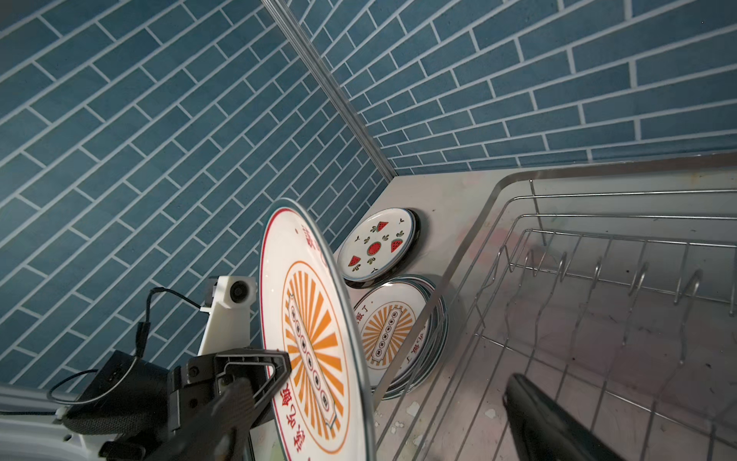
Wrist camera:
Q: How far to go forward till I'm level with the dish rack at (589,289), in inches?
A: ~7.6 inches
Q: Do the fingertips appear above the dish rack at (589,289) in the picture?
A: no
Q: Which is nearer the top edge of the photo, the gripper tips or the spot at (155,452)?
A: the gripper tips
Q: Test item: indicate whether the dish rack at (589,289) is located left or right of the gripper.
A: right
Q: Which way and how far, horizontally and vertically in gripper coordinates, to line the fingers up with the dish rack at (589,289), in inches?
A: right: 10.4 inches / down: 4.0 inches
